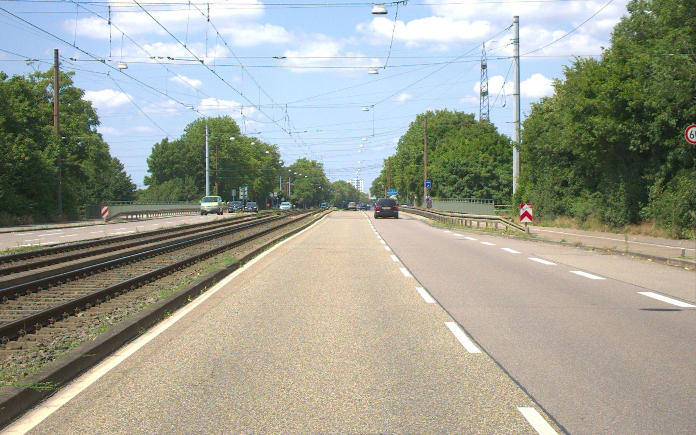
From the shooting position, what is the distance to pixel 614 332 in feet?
47.1

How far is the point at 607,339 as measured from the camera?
13.6 metres

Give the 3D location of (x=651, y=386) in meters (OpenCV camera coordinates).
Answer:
(2.53, 1.43, 10.25)

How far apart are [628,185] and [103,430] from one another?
144 feet

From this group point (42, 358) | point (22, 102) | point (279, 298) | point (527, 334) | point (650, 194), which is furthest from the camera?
point (22, 102)

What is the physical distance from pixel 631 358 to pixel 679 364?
0.52 meters

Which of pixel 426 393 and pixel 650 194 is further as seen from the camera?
pixel 650 194

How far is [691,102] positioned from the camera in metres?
42.1

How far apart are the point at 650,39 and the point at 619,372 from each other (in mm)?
39093

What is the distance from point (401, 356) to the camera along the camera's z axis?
12071 millimetres

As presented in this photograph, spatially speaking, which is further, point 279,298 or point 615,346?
point 279,298

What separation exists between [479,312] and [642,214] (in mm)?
33164

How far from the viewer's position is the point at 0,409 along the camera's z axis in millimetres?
8149

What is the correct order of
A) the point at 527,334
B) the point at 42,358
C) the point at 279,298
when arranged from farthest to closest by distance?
the point at 279,298
the point at 527,334
the point at 42,358

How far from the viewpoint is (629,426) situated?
8.41m

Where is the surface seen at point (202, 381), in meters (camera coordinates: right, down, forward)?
(-1.20, 1.40, 10.40)

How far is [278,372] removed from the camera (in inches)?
427

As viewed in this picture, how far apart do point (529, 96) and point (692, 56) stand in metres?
33.9

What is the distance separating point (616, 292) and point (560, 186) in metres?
42.1

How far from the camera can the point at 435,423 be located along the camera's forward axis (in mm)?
8560

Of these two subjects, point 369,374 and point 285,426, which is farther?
point 369,374

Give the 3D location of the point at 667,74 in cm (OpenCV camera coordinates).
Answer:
(1085, -465, 4190)

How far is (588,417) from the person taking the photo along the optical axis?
873 centimetres
